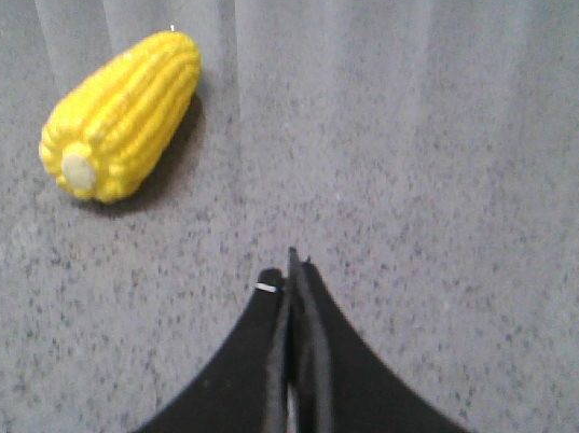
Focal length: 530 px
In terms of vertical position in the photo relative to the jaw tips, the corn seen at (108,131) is further up.
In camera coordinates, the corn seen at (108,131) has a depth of 233 mm.
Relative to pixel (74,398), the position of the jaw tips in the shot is higher.
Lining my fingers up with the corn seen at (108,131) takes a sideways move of 80 mm to the left.
